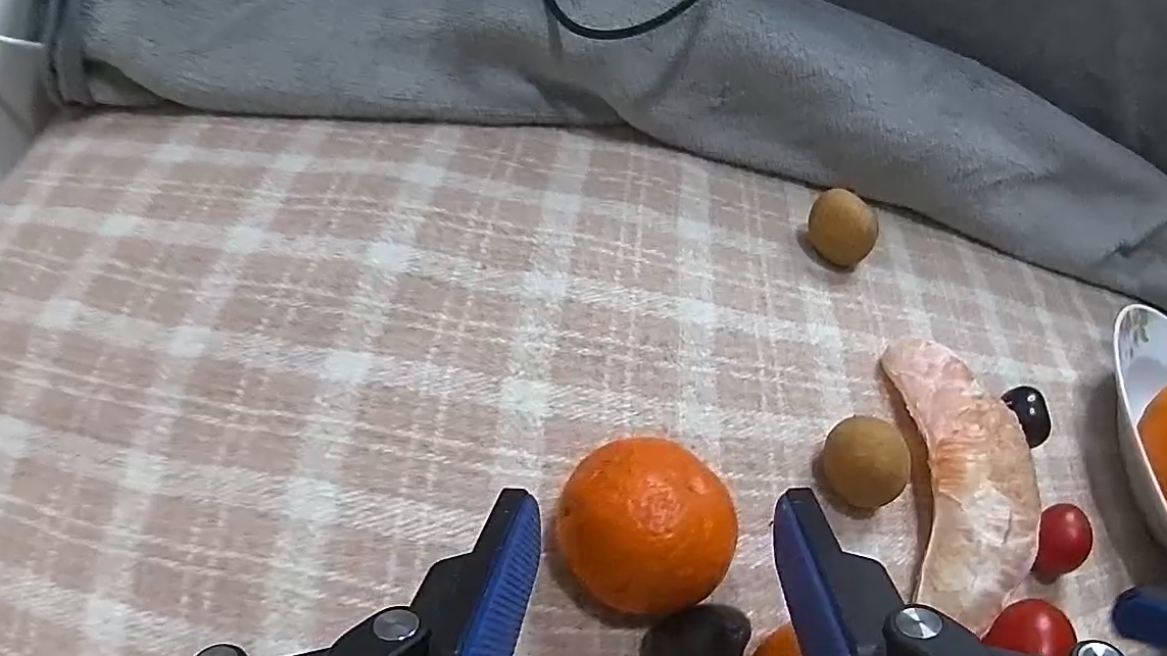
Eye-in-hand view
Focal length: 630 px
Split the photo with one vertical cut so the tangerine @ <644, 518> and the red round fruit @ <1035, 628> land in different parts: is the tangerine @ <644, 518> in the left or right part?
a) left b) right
a) left
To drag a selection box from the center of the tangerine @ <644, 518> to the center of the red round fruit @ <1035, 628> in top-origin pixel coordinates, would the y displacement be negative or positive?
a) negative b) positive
b) positive
